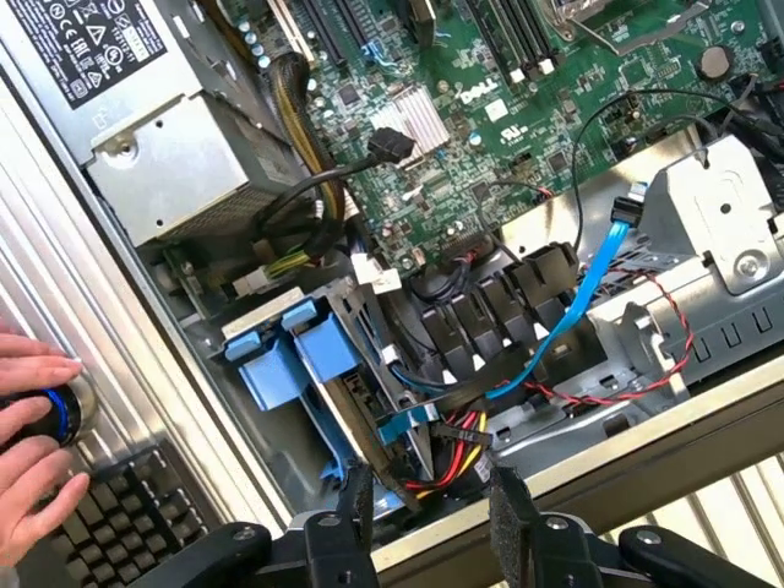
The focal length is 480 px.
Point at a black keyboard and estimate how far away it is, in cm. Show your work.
Pixel: (145, 508)
Endpoints: (66, 558), (191, 478)
Apparent size = √((191 − 66)² + (558 − 478)²) = 148 px
Real size ≈ 12.2 cm
Distance from the camera = focal length × real size ÷ apparent size = 480 × 12.2 ÷ 148 = 39.6 cm
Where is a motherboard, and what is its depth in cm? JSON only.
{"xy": [494, 82], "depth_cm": 34.2}
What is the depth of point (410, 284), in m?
0.365
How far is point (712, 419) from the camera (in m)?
0.219
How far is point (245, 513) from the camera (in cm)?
42.3
